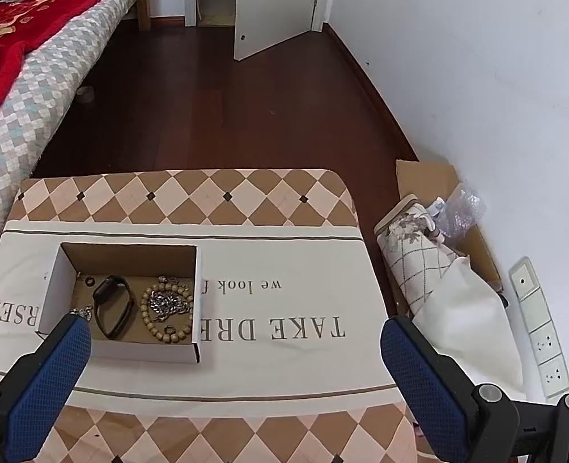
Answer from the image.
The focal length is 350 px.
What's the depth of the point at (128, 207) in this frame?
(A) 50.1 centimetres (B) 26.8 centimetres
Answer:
A
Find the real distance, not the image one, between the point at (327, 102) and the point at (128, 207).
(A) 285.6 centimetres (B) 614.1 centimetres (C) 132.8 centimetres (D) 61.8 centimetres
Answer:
C
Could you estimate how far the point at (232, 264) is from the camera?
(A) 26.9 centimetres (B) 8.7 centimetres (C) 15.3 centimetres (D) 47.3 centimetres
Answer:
D
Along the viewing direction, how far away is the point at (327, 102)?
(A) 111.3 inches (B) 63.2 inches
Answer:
B
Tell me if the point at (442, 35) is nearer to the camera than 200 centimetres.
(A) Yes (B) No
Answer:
A
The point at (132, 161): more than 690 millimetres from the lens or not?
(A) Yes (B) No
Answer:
A
